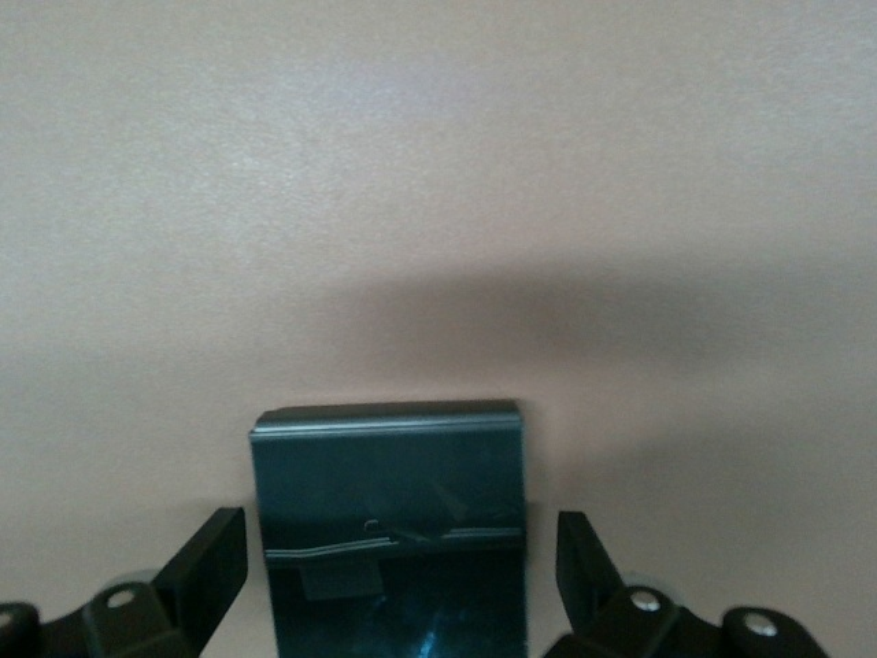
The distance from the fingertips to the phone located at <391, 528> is 2.3 centimetres.
